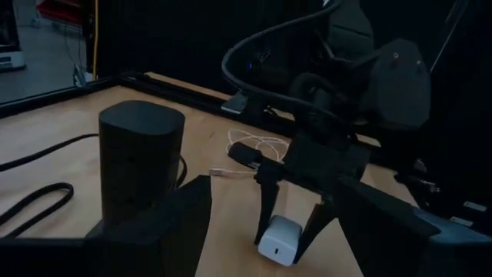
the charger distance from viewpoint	26.8 centimetres
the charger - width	3.8 centimetres
